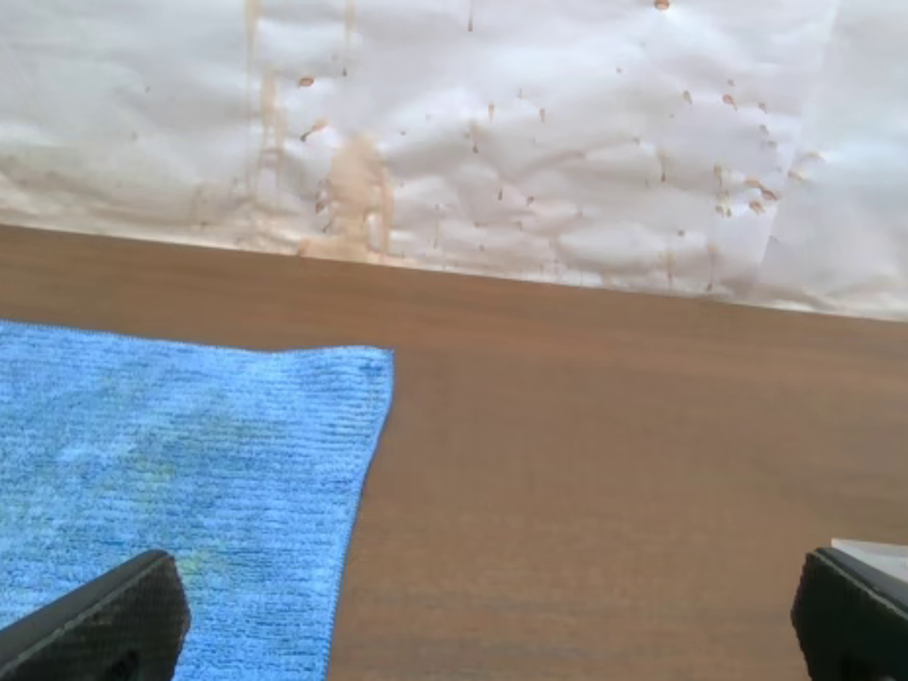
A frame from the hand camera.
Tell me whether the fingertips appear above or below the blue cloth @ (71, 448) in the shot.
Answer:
below
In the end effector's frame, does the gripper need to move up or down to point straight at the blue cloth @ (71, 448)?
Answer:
down
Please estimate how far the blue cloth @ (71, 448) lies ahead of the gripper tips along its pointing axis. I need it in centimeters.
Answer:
20.2 centimeters
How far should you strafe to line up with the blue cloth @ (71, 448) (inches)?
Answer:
9.3 inches to the left
